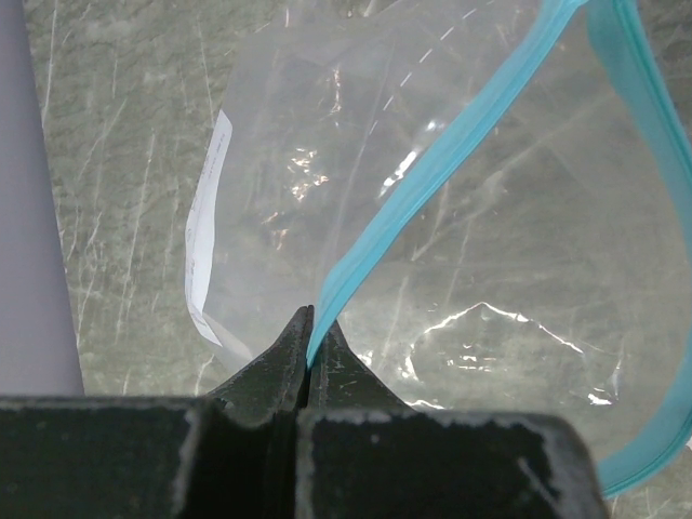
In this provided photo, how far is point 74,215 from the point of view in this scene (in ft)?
1.39

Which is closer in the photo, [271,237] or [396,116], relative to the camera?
[396,116]

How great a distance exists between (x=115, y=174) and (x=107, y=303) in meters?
0.12

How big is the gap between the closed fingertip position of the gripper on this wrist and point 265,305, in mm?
216

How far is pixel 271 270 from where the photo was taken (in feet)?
1.15

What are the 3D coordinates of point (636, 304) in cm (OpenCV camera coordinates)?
(16.4, 2.5, 26.5)

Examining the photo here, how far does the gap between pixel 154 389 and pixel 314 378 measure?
38.6 centimetres

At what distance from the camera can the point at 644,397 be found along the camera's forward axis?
0.27 meters

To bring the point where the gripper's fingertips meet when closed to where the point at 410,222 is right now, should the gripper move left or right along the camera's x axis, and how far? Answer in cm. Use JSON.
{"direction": "right", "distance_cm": 5.0}

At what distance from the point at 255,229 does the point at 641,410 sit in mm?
274

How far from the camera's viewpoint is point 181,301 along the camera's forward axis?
392mm

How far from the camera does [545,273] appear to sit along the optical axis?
0.28 metres

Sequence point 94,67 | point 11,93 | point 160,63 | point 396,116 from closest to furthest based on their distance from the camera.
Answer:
point 396,116, point 160,63, point 94,67, point 11,93

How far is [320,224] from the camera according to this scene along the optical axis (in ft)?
1.08

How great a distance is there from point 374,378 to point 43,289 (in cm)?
46.0

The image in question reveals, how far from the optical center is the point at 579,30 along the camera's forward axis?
253 mm

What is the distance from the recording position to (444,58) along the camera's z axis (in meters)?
0.28

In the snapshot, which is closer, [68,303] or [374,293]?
[374,293]

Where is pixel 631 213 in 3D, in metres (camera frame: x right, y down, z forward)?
(0.157, -0.025, 0.258)

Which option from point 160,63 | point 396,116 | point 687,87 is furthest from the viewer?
point 160,63

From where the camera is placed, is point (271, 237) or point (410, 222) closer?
point (410, 222)

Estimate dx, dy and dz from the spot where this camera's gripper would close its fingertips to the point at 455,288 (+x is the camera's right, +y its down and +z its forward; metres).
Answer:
(0.079, 0.000, 0.153)

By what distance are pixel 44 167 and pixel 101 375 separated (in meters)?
0.21

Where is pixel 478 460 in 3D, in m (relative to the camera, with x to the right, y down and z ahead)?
(0.009, 0.014, 0.032)

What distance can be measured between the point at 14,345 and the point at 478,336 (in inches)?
16.18

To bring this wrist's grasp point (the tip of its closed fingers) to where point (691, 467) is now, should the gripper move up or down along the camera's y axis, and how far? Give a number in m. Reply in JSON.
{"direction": "down", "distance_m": 0.102}

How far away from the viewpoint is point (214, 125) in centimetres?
34.9
